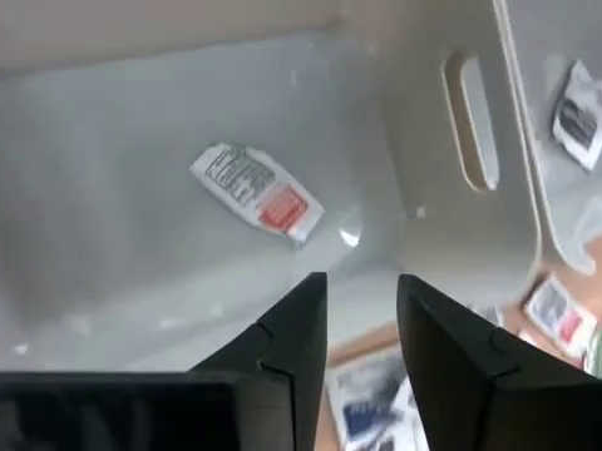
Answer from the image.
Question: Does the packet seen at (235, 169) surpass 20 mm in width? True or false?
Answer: true

